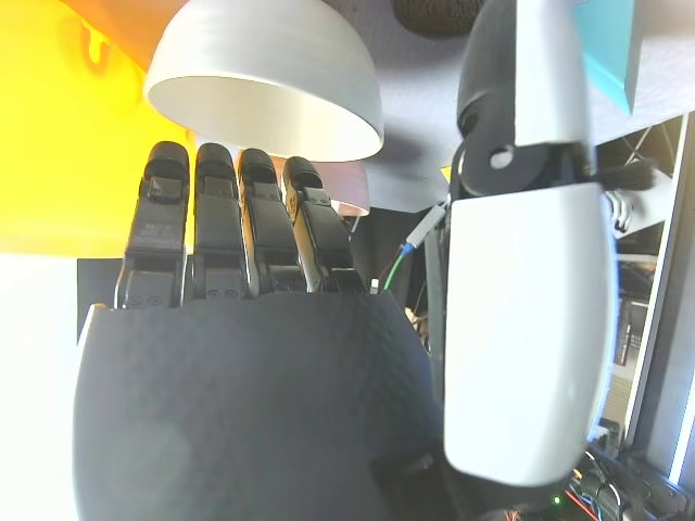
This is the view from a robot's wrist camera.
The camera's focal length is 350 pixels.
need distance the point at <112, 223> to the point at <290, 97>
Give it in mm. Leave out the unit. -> 134
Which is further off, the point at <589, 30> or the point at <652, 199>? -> point at <652, 199>
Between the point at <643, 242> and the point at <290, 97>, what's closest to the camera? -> point at <290, 97>
